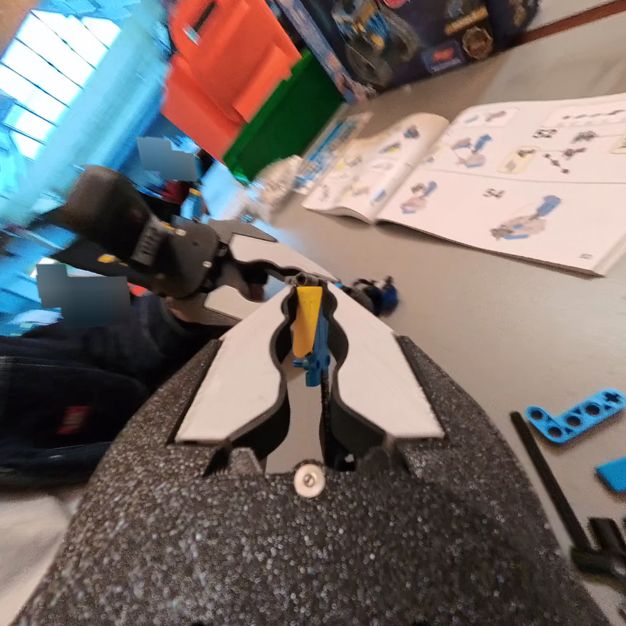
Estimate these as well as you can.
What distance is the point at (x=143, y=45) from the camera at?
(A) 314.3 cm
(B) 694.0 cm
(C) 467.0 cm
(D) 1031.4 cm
(C)
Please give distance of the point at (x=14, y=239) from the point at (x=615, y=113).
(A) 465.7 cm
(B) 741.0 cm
(B)
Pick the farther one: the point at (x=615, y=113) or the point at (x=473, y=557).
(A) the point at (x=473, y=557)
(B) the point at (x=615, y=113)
(B)
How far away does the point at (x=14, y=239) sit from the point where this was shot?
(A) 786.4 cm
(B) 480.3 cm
(B)
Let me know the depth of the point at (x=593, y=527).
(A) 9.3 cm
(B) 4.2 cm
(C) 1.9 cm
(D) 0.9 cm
(A)
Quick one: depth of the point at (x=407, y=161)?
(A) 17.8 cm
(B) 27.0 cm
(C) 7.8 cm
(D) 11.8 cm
(B)
